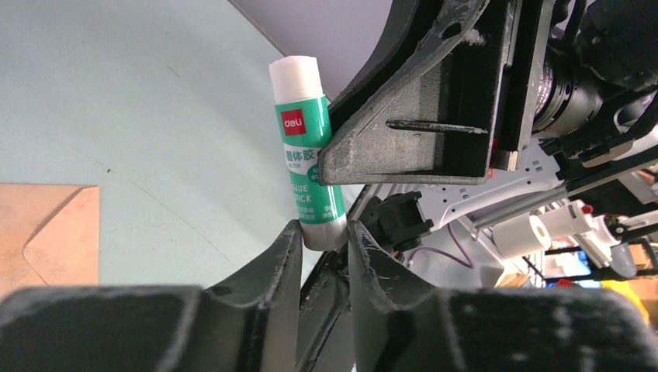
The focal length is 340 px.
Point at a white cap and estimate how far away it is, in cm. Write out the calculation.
Pixel: (293, 70)
Edges: (271, 82), (318, 74)
Span in pixels = sqrt((318 - 271)^2 + (82 - 74)^2) = 48 px
Real span ≈ 1.8 cm
Depth = focal length * real span / span in pixels = 340 * 1.8 / 48 = 12.8 cm
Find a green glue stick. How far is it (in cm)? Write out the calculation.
Pixel: (303, 112)
Edges: (292, 55), (324, 250)
Span in pixels = sqrt((324 - 292)^2 + (250 - 55)^2) = 198 px
Real span ≈ 7.6 cm
Depth = focal length * real span / span in pixels = 340 * 7.6 / 198 = 13.1 cm
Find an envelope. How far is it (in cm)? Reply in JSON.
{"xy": [49, 212], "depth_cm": 37.8}
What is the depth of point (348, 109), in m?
0.149
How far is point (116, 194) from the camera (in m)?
0.425
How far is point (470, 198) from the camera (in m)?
0.481
